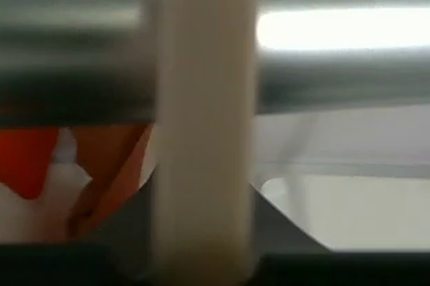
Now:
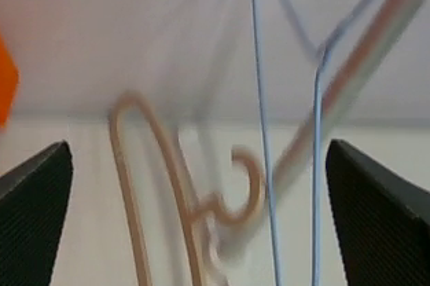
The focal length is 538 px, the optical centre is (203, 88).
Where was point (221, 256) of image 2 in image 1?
out of view
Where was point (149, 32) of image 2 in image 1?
hidden
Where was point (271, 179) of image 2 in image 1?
out of view
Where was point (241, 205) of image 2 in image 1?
hidden
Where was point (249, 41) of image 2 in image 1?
hidden
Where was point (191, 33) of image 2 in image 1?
hidden
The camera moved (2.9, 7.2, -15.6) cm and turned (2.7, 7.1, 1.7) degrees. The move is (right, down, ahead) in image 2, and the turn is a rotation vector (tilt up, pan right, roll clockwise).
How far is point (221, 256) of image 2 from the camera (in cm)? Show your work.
Match in image 1: out of view, so can't triangulate
Depth ≈ 63.8 cm
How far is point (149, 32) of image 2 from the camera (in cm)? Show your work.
Match in image 1: hidden, so can't triangulate
Depth ≈ 63.2 cm
